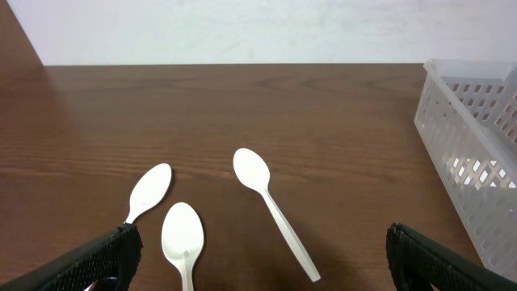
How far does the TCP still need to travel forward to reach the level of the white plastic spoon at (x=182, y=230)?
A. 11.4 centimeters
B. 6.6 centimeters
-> A
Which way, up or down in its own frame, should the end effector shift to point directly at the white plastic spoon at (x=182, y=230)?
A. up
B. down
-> B
